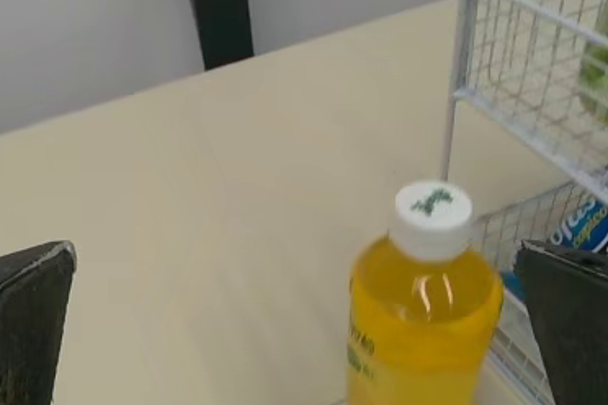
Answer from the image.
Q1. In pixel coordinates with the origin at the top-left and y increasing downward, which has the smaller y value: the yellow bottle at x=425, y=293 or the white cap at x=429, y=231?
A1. the white cap

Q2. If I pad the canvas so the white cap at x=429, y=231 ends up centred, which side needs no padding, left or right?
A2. left

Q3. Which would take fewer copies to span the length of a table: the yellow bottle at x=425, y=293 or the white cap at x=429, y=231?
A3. the yellow bottle

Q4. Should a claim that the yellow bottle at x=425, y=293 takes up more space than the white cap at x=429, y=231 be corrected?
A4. no

